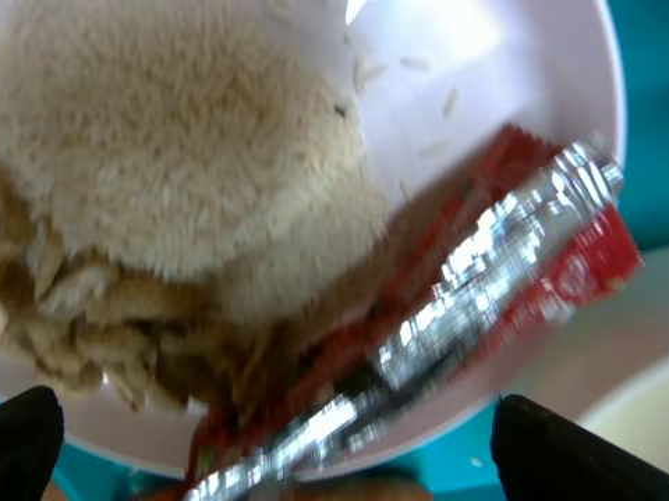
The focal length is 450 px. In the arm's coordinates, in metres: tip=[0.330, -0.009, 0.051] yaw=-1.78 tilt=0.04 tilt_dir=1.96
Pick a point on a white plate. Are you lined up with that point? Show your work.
White plate: at (523, 53)
Going straight down, the gripper lands at: (281, 290)
Gap right in the image ≈ 0.054 m
Gap up in the image ≈ 0.068 m
Image right, in the arm's axes = (cos(yaw), sin(yaw)) = (cos(-1.78), sin(-1.78)) = (-0.208, -0.978)
Image up, in the arm's axes = (-sin(yaw), cos(yaw)) = (0.978, -0.208)
Move = gap right × image right + gap up × image up = 0.054 × (-0.208, -0.978) + 0.068 × (0.978, -0.208) = (0.055, -0.067) m
New position = tip + move = (0.330, -0.009) + (0.055, -0.067) = (0.385, -0.076) m
Length of the move = √(0.055² + (-0.067)²) = 0.087 m
Lined up (within 0.02 m)? 0.087 ≥ 0.02, so no
